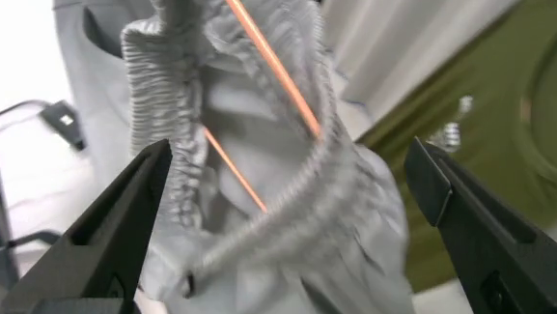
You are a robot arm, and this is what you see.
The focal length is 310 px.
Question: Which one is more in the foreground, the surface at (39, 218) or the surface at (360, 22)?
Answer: the surface at (39, 218)

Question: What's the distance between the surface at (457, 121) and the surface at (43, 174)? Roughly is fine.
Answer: 50 inches

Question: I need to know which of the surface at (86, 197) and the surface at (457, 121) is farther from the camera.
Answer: the surface at (86, 197)

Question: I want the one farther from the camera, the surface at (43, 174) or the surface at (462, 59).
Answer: the surface at (43, 174)

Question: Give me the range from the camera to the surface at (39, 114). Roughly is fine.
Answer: 45 inches

